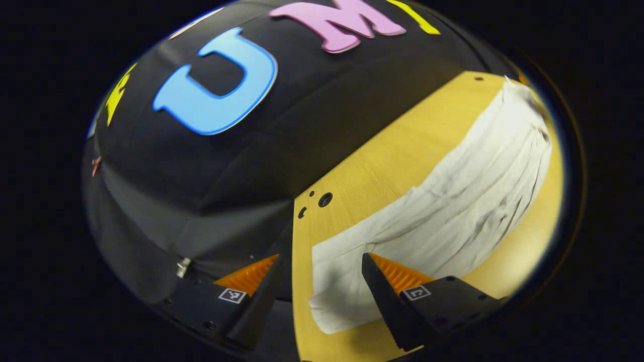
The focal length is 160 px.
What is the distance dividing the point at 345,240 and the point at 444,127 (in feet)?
1.357

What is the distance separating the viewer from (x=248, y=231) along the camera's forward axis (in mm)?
546

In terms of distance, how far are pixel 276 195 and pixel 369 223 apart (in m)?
0.369

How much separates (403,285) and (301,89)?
1.433 ft

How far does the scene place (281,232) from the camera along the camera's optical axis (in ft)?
1.996

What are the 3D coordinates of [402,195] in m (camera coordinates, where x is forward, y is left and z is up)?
(0.289, -0.160, -0.027)

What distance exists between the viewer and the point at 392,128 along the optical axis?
0.491 metres

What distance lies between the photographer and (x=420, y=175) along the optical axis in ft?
0.948

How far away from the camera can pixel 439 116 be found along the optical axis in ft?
1.146

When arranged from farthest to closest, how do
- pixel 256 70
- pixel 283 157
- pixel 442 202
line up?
pixel 283 157 > pixel 256 70 > pixel 442 202

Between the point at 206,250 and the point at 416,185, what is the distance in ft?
2.281

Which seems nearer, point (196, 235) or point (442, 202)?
point (442, 202)

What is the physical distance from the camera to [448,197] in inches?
7.84

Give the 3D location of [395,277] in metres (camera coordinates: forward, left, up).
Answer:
(0.085, -0.052, -0.075)

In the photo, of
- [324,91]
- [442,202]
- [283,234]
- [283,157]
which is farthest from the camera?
[283,234]

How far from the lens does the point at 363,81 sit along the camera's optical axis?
1.117ft

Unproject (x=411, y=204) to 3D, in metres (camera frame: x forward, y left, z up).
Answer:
(0.251, -0.159, -0.043)

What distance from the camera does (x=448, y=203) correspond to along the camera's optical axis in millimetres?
193

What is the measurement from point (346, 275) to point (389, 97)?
526mm

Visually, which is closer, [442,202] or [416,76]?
[442,202]

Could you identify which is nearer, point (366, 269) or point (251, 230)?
point (366, 269)

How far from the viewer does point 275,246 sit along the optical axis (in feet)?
1.929

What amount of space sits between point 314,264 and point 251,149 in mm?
374
